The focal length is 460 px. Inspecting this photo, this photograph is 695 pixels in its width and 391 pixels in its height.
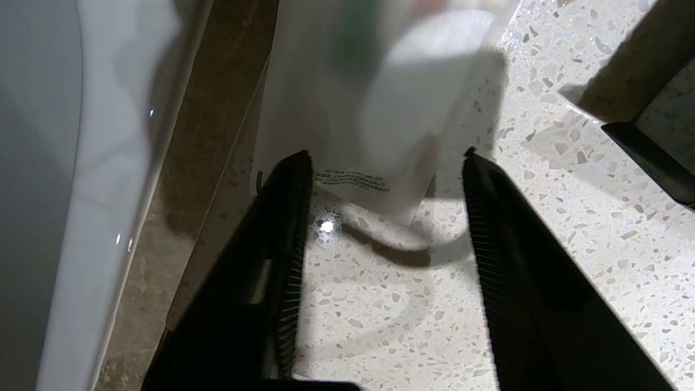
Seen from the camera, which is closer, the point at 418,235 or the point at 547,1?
the point at 547,1

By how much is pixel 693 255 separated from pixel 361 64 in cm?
15.2

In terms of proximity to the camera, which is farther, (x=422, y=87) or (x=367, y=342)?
(x=367, y=342)

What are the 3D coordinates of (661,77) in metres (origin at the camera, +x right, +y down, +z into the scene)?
(0.100, -0.038, 0.143)

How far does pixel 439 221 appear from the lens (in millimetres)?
175

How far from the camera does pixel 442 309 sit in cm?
19.6

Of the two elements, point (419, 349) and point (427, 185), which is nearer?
point (427, 185)

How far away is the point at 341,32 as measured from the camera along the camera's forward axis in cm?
13.1

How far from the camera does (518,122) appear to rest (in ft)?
0.504

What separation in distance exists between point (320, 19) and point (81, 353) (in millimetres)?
601

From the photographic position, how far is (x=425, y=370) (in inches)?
8.45

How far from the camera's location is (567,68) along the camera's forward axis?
0.471ft

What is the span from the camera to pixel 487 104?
0.151m

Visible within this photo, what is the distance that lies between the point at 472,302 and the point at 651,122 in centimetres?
9.8

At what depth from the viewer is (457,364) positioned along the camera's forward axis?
212 millimetres

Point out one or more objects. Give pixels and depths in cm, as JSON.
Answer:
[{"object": "blurred translucent packet", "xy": [379, 51], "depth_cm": 13.3}]

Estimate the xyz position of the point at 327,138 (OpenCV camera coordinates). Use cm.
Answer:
(-0.6, -1.8, 14.6)

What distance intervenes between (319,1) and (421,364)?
0.538 feet
